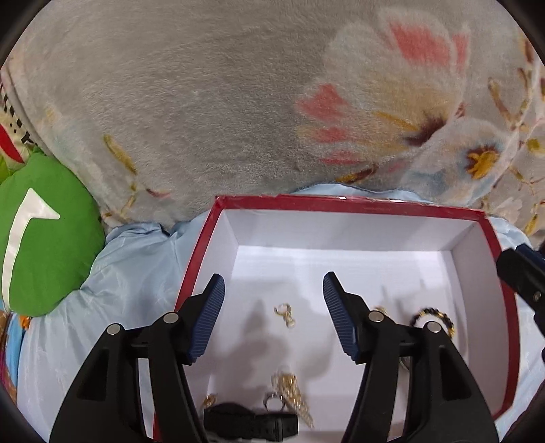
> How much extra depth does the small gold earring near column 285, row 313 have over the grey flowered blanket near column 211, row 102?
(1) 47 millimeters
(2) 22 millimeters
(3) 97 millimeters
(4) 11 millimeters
1
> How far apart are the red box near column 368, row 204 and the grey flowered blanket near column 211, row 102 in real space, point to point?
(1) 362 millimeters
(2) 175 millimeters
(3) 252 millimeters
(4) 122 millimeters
2
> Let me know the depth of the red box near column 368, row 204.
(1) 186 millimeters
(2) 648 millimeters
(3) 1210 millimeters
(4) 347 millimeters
1
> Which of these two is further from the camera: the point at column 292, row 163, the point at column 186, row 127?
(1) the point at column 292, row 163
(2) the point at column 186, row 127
1
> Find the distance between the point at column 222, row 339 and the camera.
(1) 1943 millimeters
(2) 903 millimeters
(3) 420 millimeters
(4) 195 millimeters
4
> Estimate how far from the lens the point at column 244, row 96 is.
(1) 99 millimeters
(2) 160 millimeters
2
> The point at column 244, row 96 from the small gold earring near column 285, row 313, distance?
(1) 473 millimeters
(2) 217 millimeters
2
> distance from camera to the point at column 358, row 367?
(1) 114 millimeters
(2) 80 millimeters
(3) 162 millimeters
3
